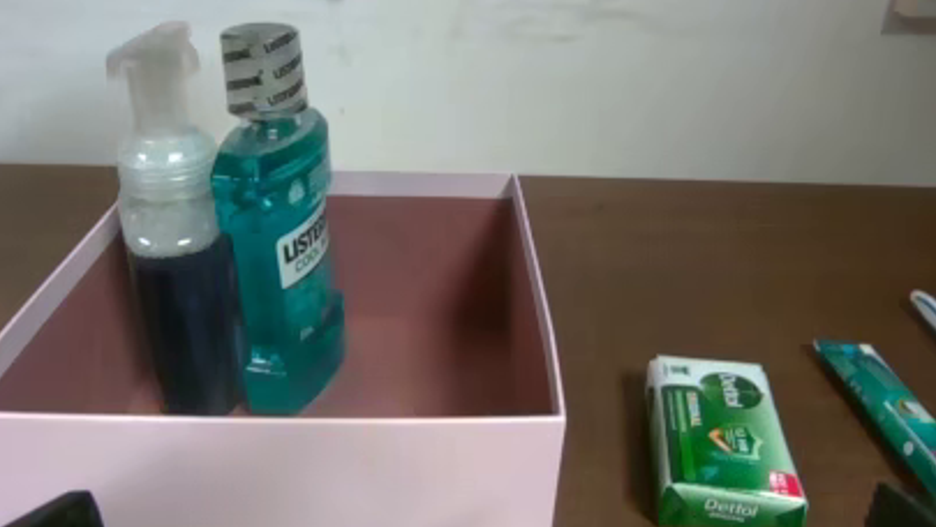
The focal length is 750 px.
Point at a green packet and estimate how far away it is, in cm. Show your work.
Location: (722, 461)
Edges: (652, 446), (786, 446)
Span in the image = 786 - 652 = 134 px
True span ≈ 5.6 cm
Depth = focal length · true span / span in the image = 750 · 5.6 / 134 = 31.3 cm
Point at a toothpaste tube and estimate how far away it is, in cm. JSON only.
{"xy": [918, 438], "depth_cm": 33.5}
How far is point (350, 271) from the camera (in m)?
0.419
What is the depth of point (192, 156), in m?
0.310
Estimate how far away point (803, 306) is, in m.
0.465
